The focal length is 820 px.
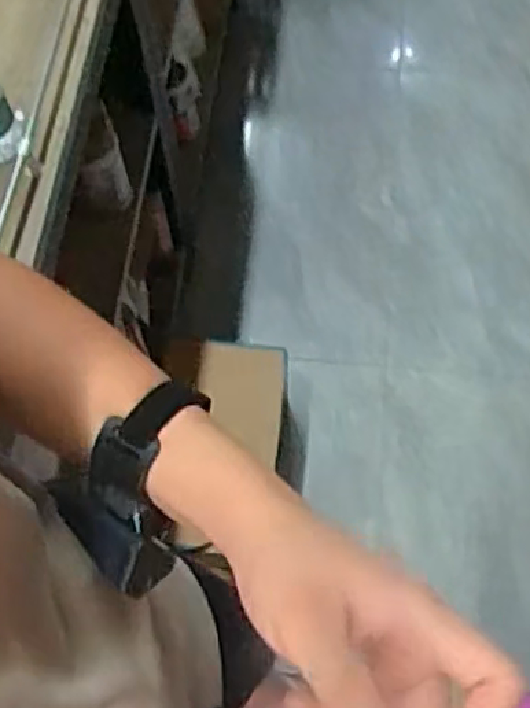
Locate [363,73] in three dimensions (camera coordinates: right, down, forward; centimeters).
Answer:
(24.3, -69.6, 203.5)

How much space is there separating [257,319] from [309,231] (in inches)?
10.25

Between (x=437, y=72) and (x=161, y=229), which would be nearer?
(x=161, y=229)

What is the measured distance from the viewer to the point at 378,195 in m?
1.882

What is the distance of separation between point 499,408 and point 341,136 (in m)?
0.755

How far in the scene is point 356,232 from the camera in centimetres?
185.1

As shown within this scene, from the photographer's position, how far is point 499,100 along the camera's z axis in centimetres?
197.0

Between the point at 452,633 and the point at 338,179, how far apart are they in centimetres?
167.6

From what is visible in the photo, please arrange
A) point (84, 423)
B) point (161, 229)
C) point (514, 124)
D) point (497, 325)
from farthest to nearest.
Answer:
1. point (514, 124)
2. point (497, 325)
3. point (161, 229)
4. point (84, 423)

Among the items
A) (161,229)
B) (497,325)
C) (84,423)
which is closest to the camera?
(84,423)

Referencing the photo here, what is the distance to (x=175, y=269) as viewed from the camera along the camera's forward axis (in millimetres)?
1658

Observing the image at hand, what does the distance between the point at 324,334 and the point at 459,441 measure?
0.354 meters

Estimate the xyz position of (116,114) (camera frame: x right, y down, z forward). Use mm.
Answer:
(-251, -403, 1376)

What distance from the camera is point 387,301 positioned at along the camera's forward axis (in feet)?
5.803

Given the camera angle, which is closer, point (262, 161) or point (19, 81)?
point (19, 81)

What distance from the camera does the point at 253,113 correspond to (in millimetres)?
2023

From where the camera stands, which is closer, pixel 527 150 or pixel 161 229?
pixel 161 229

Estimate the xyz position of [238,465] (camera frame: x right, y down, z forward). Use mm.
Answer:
(-13, 55, 399)

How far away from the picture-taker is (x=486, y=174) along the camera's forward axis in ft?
6.258

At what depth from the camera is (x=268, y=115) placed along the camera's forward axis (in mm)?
1994

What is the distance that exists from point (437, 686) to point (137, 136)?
4.024 ft

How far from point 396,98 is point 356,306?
1.963 ft

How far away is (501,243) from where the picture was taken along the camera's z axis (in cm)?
185.2
